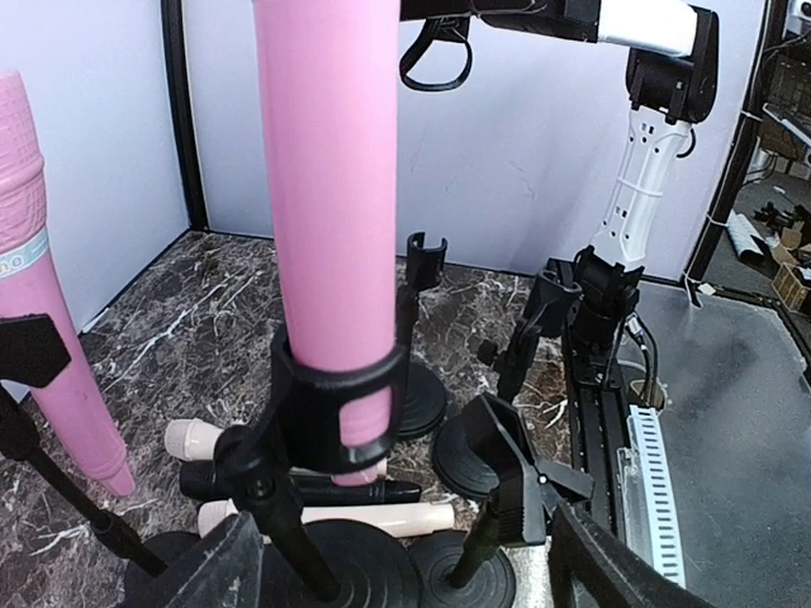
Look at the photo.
If a ripple spread out evenly in all directions from the camera, which object would it pass first, the pink microphone at (x=71, y=404) or the beige microphone at (x=421, y=518)?
Answer:
the pink microphone
If the pink microphone at (x=71, y=404) and the beige microphone at (x=421, y=518) traded places, would the beige microphone at (x=421, y=518) end up to the left or right of the pink microphone at (x=71, y=404)?
Answer:
left
When the pink microphone at (x=71, y=404) is spotted after the beige microphone at (x=421, y=518) during a straight side-to-side glance across the photo, toward which side, right or left, is the glance moving?
Answer:
left
